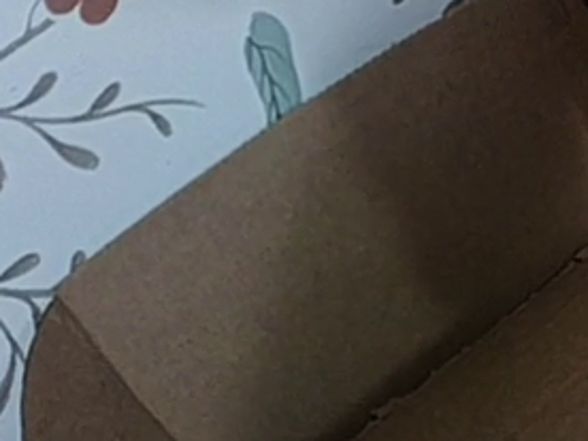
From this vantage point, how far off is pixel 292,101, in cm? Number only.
12.8
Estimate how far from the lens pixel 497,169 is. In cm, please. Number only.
13.3
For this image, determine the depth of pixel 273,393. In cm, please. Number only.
12.4
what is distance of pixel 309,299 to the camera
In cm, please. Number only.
12.5
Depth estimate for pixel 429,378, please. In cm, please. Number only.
12.9
